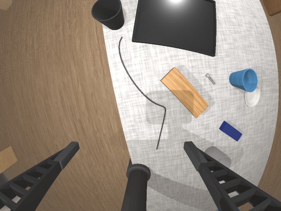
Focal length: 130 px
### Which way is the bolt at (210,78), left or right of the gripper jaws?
Right

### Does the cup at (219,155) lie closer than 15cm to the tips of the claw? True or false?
False

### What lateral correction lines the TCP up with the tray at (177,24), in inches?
4.9in to the right

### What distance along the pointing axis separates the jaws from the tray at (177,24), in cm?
25.8cm

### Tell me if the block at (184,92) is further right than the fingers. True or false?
True

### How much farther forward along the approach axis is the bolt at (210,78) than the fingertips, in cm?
24.4cm

